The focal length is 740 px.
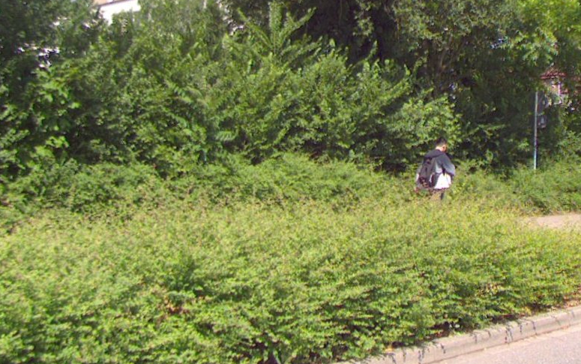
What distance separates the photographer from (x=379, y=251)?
529 cm

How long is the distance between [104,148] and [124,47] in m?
2.07

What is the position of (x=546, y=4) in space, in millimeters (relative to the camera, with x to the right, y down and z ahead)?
(3355, -2233, 9628)

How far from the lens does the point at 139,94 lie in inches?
476

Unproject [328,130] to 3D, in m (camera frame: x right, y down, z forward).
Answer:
(0.77, -1.01, 14.94)

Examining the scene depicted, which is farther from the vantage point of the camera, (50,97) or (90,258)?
(50,97)

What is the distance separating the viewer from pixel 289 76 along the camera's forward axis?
14650mm

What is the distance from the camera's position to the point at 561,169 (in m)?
19.7

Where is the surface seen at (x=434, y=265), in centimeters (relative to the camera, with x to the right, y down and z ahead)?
(115, 64, 592)

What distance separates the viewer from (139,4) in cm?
5043

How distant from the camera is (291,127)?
1566cm

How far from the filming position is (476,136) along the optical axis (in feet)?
63.3

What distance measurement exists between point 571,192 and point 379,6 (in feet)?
22.7

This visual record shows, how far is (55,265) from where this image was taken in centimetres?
460

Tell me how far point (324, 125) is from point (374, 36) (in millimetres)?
4751

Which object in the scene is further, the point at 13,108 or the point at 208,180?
the point at 208,180

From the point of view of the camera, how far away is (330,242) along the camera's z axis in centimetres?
563

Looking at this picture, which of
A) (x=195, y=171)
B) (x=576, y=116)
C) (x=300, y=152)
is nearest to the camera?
(x=195, y=171)

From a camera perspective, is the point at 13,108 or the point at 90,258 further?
the point at 13,108

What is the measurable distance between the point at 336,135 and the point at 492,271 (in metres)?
8.77

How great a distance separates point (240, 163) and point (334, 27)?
6803mm

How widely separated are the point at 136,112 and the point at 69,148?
63.1 inches

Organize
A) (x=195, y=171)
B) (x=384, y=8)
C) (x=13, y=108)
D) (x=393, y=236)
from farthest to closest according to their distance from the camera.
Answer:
(x=384, y=8) → (x=195, y=171) → (x=13, y=108) → (x=393, y=236)
